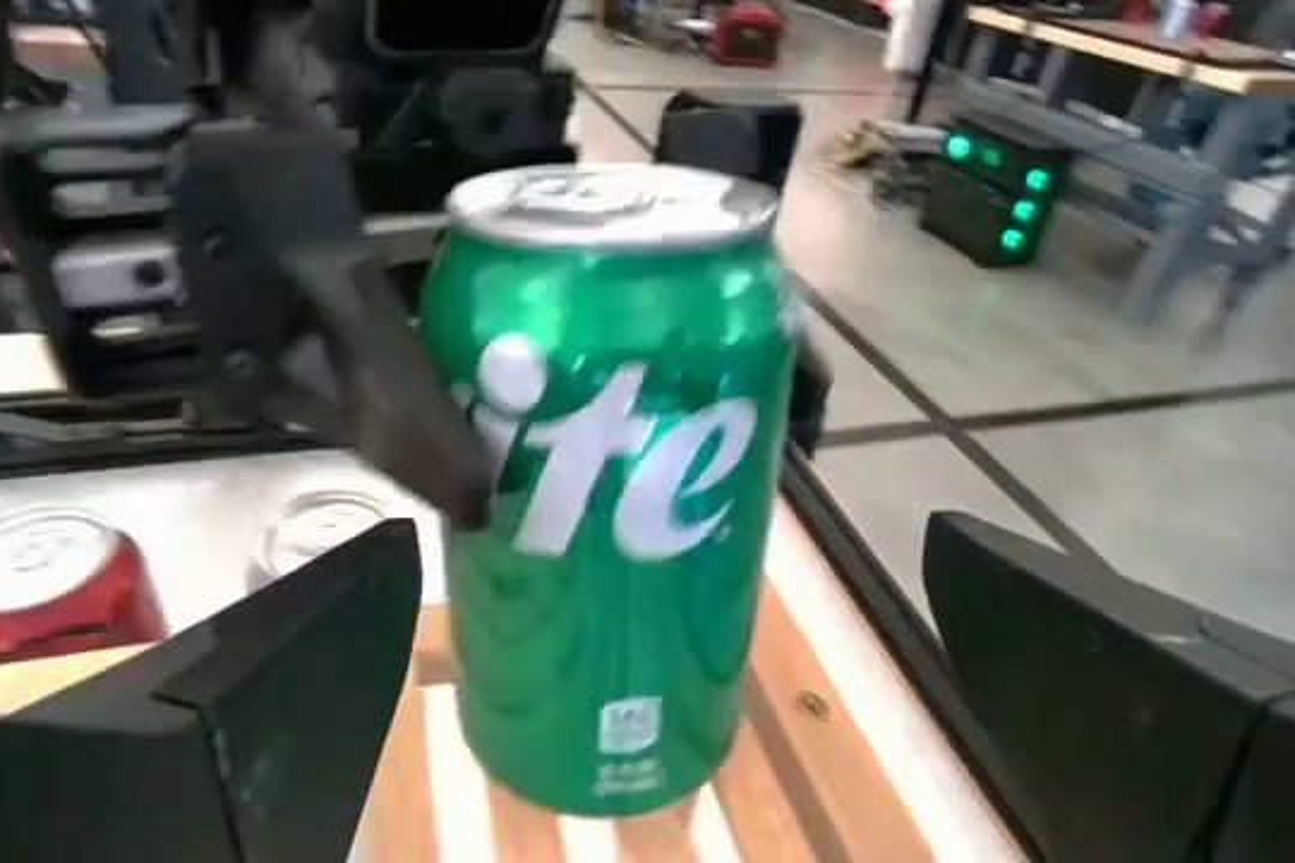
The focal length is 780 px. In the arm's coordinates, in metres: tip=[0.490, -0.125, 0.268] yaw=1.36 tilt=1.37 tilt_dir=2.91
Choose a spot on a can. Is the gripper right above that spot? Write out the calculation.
Can: pixel (610, 475)
Where the gripper would land: (625, 822)
Offset right in the picture ≈ -0.009 m
Offset up in the picture ≈ 0.012 m
Picture right, in the arm's axes = (cos(yaw), sin(yaw)) = (cos(1.36), sin(1.36)) = (0.209, 0.978)
Picture up, in the arm's axes = (-sin(yaw), cos(yaw)) = (-0.978, 0.209)
Move = offset right × picture right + offset up × picture up = -0.009 × (0.209, 0.978) + 0.012 × (-0.978, 0.209) = (-0.014, -0.006) m
New position = tip + move = (0.490, -0.125) + (-0.014, -0.006) = (0.476, -0.131) m
Length of the move = √((-0.014)² + (-0.006)²) = 0.015 m
Lined up (within 0.02 m)? 0.015 < 0.02, so yes
